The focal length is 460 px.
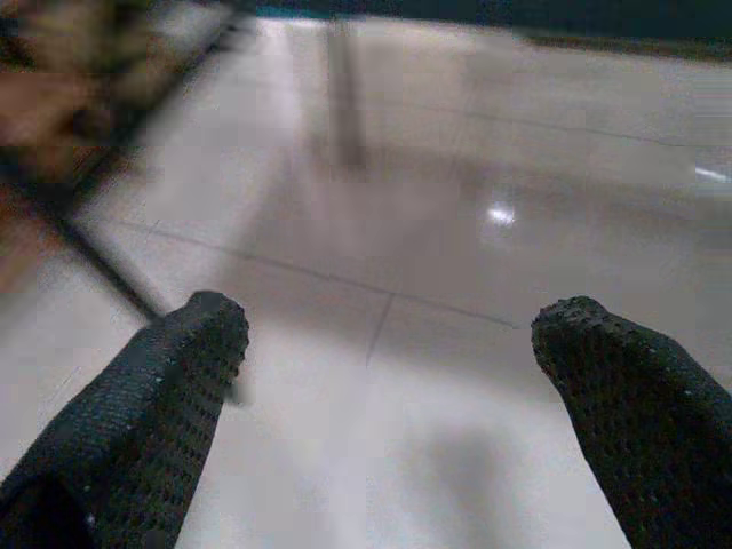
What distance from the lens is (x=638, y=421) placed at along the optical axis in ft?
0.239

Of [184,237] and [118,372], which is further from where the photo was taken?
[184,237]

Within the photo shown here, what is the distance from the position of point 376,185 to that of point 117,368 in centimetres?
89.5

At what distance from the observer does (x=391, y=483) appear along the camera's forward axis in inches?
25.77

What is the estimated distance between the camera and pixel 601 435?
0.082m

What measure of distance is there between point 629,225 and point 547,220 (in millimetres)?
146

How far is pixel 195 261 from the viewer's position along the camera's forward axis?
2.943 ft

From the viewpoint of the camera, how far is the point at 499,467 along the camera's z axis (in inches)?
25.67

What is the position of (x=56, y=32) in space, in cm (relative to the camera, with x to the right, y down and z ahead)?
(-55.6, -42.5, 83.0)

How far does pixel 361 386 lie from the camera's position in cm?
74.1

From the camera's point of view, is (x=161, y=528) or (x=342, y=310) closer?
(x=161, y=528)

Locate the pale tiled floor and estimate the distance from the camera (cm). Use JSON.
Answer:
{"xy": [412, 229], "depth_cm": 88.4}

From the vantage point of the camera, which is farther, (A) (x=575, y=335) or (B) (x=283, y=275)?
(B) (x=283, y=275)

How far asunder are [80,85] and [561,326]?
1.002 m

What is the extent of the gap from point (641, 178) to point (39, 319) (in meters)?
1.176

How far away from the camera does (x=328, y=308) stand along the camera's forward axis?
2.691 ft

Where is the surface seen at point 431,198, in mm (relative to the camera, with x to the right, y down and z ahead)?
(129, -140, 915)

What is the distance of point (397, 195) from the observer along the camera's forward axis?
925 mm
